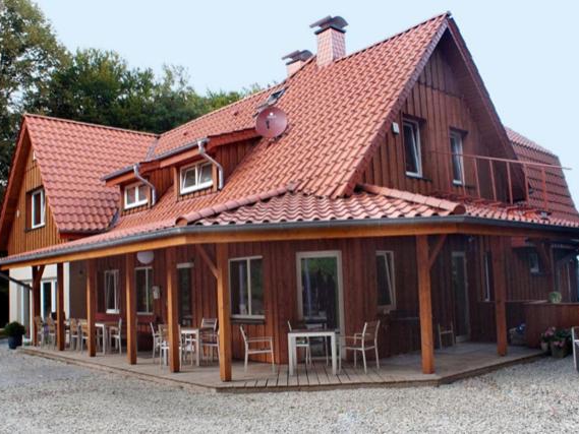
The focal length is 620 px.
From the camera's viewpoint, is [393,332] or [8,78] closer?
[393,332]

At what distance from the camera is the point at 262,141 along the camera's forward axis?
1412 cm

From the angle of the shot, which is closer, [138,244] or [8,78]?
[138,244]

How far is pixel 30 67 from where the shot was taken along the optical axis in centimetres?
2934

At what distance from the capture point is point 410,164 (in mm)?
12814

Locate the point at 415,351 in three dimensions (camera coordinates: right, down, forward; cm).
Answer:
(243, 259, 1199)

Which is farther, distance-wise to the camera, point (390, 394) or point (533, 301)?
point (533, 301)

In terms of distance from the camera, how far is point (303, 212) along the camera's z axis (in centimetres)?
922

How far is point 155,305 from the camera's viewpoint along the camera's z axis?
47.9 ft

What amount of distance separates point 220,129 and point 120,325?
5.69 m

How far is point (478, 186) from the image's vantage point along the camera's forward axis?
47.0 ft

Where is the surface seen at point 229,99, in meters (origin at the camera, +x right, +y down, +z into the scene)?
(-3.45, -6.78, 35.54)

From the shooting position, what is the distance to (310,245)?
36.5 feet

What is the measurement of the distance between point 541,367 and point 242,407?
5274 millimetres

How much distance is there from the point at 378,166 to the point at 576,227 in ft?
15.4

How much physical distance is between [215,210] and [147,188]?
7284 mm

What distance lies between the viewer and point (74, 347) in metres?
15.5

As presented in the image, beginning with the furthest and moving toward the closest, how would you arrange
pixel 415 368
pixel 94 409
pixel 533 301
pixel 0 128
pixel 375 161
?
pixel 0 128 → pixel 533 301 → pixel 375 161 → pixel 415 368 → pixel 94 409

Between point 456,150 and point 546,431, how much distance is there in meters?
8.87

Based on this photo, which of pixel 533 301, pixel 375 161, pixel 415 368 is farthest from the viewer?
pixel 533 301

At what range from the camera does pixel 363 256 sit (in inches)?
438

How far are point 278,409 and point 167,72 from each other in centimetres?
3195

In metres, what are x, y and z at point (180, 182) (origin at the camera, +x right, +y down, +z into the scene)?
(-2.61, -0.83, 14.84)
